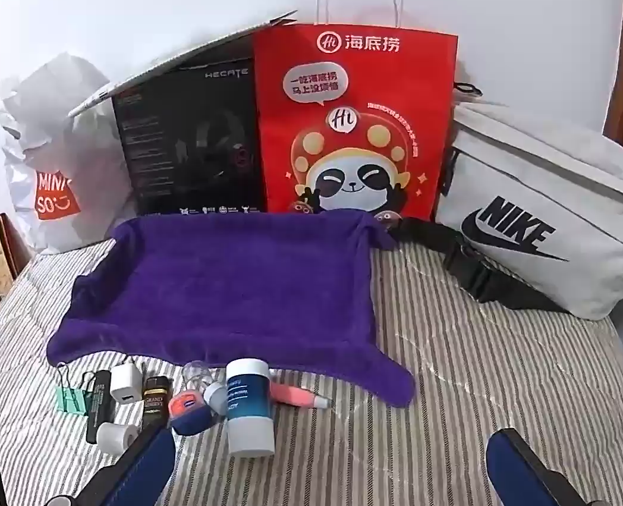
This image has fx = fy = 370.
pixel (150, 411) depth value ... 281 mm
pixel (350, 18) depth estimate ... 426 mm
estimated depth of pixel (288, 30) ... 363 mm
